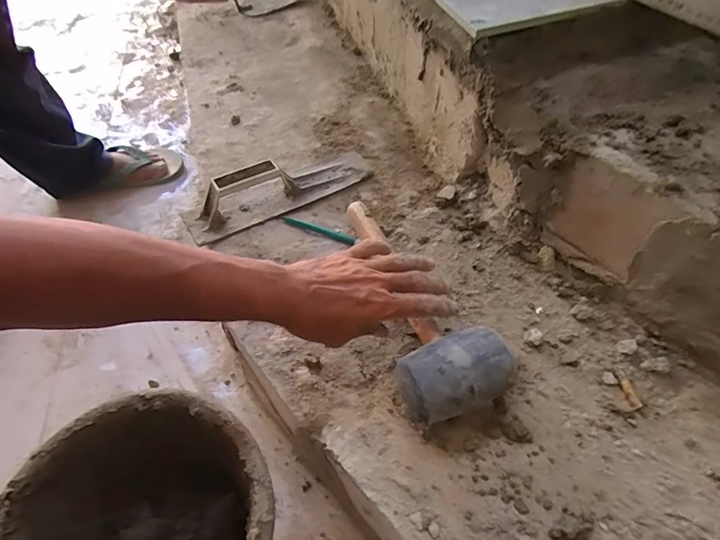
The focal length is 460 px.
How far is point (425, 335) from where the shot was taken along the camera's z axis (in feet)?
1.571

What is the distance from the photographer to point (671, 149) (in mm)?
452

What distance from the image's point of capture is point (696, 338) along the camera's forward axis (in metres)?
0.475

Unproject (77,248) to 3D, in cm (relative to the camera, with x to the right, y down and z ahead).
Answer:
(-18.6, -1.4, 28.8)

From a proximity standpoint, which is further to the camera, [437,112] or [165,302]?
[437,112]

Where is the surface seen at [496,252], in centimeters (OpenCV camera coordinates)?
(16.4, -2.0, 57.6)

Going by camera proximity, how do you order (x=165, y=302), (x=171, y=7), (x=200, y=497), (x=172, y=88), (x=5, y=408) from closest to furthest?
(x=165, y=302)
(x=200, y=497)
(x=5, y=408)
(x=172, y=88)
(x=171, y=7)

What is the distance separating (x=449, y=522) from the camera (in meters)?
0.390

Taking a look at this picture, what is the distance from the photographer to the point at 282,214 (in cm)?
62.4

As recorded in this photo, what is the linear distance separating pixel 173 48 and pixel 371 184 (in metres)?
0.948

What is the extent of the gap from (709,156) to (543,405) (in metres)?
0.269

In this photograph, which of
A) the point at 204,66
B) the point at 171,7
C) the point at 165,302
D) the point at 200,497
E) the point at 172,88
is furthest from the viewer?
the point at 171,7

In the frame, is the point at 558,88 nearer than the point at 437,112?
Yes

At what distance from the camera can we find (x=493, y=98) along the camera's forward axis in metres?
0.526

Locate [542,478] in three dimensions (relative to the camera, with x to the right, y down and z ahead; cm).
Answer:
(16.1, 18.6, 41.2)

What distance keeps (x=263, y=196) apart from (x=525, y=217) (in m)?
0.344

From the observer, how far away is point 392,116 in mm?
766

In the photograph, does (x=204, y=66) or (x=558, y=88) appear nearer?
(x=558, y=88)

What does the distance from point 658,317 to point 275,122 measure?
0.605m

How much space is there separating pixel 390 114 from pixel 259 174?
0.913 ft

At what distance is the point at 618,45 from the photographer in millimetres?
528

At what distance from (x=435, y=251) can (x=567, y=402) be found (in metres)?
0.227

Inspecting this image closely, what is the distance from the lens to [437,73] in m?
0.636
